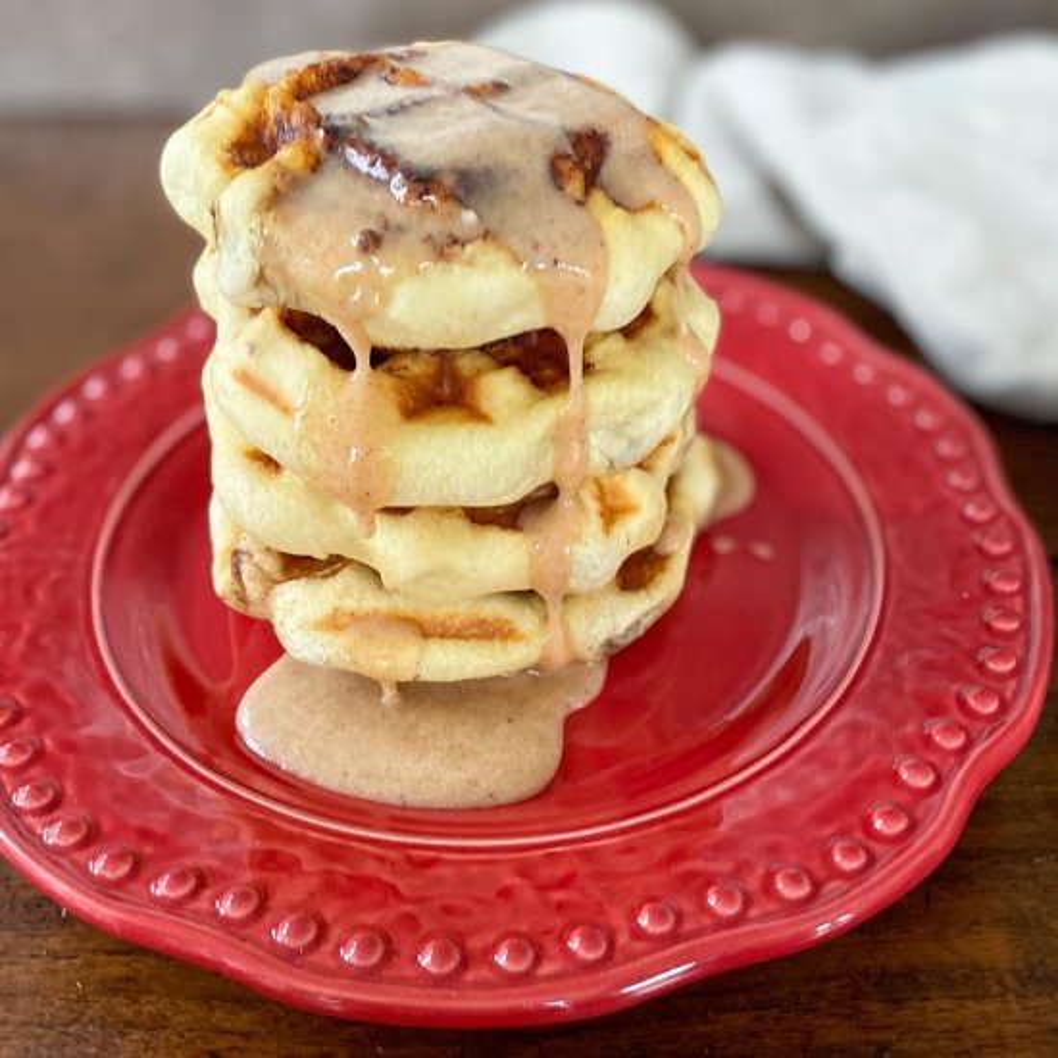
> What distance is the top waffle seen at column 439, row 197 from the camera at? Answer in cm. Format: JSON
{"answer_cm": 37.2}
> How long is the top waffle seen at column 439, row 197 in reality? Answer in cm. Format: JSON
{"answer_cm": 10.0}
